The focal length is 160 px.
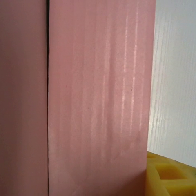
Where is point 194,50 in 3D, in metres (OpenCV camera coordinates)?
(0.105, -0.051, 0.174)

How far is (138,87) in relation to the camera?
0.200 ft

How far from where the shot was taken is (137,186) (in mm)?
62

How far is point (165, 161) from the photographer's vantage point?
2.97 inches

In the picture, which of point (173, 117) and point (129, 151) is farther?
point (173, 117)

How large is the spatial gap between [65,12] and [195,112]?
18.0 cm

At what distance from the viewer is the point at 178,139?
182mm

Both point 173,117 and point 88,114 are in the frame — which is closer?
point 88,114

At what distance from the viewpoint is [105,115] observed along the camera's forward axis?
0.061m

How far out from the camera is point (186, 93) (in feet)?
0.582

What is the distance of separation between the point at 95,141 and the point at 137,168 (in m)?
0.020

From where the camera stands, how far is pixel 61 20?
5.7 cm

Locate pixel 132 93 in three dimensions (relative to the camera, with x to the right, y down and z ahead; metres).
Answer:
(0.013, -0.002, 0.061)

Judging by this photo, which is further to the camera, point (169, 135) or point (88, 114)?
point (169, 135)

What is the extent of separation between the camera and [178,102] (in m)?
0.177
